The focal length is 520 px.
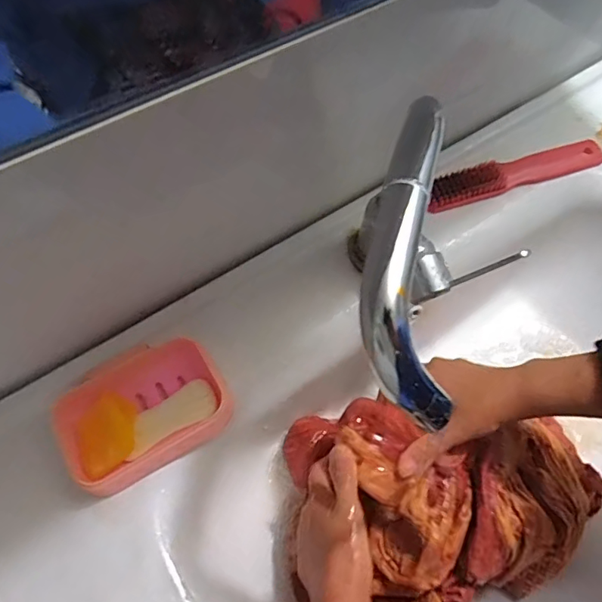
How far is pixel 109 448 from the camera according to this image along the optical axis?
39.9 cm

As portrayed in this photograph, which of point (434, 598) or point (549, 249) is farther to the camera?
point (549, 249)

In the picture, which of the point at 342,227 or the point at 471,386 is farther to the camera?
the point at 342,227

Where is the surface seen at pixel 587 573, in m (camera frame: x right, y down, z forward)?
(0.234, 0.222, 0.418)

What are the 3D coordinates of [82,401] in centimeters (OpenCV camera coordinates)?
(-16.4, 7.5, 40.7)

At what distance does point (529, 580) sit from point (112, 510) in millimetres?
343

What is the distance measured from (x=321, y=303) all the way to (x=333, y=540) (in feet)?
0.652

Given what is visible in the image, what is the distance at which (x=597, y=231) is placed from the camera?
541 millimetres

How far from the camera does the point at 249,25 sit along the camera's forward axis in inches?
19.79

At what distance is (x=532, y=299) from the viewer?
0.583 metres

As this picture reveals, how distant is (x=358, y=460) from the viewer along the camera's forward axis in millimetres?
410

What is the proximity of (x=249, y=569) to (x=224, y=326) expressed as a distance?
201mm

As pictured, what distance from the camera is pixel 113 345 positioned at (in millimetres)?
445

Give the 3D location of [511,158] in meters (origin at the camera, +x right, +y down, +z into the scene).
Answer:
(0.224, -0.152, 0.533)

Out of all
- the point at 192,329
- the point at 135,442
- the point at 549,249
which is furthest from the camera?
the point at 549,249

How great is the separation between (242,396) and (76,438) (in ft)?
0.425

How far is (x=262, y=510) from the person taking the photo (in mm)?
482

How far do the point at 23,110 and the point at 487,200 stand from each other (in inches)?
16.69

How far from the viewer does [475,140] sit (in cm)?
53.6

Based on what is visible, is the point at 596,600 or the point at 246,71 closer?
the point at 596,600

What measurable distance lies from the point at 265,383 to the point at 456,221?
0.839 feet

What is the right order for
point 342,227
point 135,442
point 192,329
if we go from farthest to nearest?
point 342,227
point 192,329
point 135,442

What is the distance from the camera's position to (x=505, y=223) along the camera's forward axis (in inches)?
20.99
